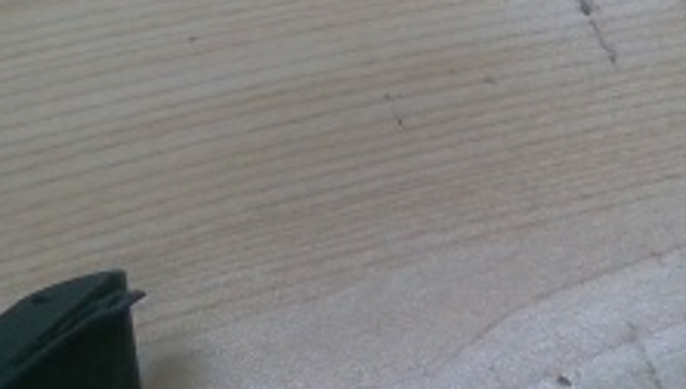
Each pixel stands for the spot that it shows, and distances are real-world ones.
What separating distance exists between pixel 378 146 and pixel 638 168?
1.77 inches

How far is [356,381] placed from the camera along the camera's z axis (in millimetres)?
97

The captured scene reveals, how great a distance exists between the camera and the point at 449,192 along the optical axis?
113 millimetres

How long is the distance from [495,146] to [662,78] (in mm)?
35

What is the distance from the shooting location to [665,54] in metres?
0.125

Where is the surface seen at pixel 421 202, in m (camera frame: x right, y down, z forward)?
(0.013, 0.001, 0.112)

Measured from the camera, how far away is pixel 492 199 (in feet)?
0.366

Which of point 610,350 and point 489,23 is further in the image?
point 489,23

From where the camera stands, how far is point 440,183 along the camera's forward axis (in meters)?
0.114

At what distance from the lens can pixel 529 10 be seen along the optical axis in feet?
0.436

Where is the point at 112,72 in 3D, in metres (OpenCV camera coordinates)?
(-0.043, -0.023, 0.132)

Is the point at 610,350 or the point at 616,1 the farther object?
the point at 616,1

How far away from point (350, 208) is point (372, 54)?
0.034 meters

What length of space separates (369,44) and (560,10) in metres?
0.038

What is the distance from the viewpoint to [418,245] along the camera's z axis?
10.8 cm

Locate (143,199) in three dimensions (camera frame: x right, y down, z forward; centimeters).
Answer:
(-3.3, 0.1, 11.6)

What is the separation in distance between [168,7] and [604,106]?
0.086 meters

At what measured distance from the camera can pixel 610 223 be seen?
0.107 metres

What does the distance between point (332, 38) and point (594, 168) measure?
0.055 metres

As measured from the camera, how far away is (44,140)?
0.408 feet
